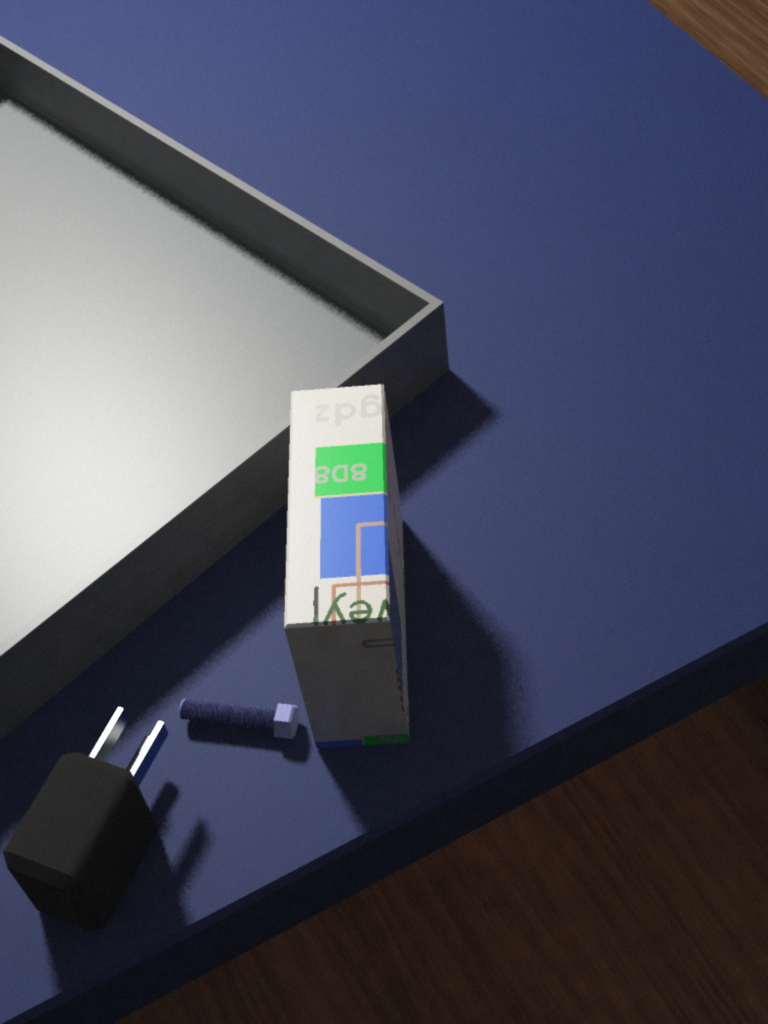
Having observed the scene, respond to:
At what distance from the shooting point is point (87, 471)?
1.565 ft

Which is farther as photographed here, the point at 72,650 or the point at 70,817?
the point at 72,650

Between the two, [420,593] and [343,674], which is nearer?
[343,674]

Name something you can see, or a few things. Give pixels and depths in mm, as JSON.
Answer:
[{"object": "bolt", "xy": [244, 716], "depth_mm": 409}]

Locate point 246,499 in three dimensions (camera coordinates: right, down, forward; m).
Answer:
(-0.043, -0.004, 0.447)

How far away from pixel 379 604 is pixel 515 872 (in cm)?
76.7

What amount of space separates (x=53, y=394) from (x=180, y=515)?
3.98 inches

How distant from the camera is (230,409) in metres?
0.49

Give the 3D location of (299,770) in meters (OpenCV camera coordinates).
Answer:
(-0.024, 0.073, 0.404)

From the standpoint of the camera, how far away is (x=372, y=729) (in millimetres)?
399

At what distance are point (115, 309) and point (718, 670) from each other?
252mm

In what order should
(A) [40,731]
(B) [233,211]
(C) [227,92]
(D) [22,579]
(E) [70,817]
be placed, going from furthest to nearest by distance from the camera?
(C) [227,92]
(B) [233,211]
(D) [22,579]
(A) [40,731]
(E) [70,817]

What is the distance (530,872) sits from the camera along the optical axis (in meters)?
1.08

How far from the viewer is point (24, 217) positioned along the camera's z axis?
1.843 ft

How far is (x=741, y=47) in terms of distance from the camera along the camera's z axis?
77.6cm

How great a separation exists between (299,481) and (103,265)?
0.634 ft

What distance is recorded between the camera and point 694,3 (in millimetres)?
799

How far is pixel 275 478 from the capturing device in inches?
17.81
